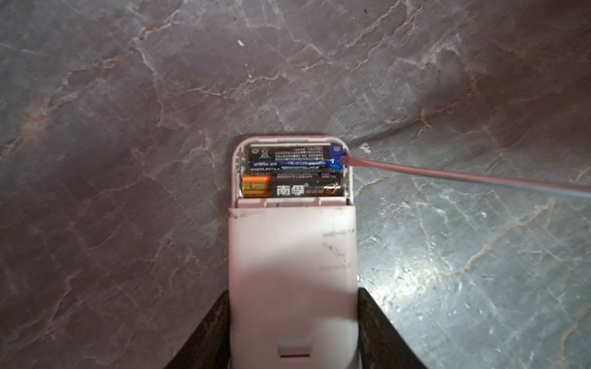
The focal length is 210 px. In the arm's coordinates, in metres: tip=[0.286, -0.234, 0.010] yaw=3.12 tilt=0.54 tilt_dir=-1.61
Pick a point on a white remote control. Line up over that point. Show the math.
White remote control: pixel (292, 255)
Spot straight below the gripper: (291, 303)
Offset right in the image: about 0.001 m
Offset up in the image: about 0.023 m
Image right, in the arm's axes = (cos(yaw), sin(yaw)) = (cos(3.12), sin(3.12)) = (-1.000, 0.022)
Image up, in the arm's axes = (-sin(yaw), cos(yaw)) = (-0.022, -1.000)
Move = offset right * image right + offset up * image up = 0.001 * (-1.000, 0.022) + 0.023 * (-0.022, -1.000) = (-0.002, -0.023) m
Goal = tip + move = (0.286, -0.234) + (-0.002, -0.023) = (0.284, -0.257) m
Distance to move = sqrt((-0.002)^2 + (-0.023)^2) = 0.023 m
Already lined up (within 0.02 m)? 0.023 >= 0.02, so no
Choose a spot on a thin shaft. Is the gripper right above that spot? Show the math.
Thin shaft: pixel (448, 174)
Spot straight below the gripper: (291, 303)
Offset right in the image: about 0.079 m
Offset up in the image: about 0.056 m
Image right, in the arm's axes = (cos(yaw), sin(yaw)) = (cos(3.12), sin(3.12)) = (-1.000, 0.022)
Image up, in the arm's axes = (-sin(yaw), cos(yaw)) = (-0.022, -1.000)
Move = offset right * image right + offset up * image up = 0.079 * (-1.000, 0.022) + 0.056 * (-0.022, -1.000) = (-0.080, -0.054) m
Goal = tip + move = (0.286, -0.234) + (-0.080, -0.054) = (0.206, -0.288) m
Distance to move = sqrt((-0.080)^2 + (-0.054)^2) = 0.097 m
Lined up (within 0.02 m)? 0.097 >= 0.02, so no
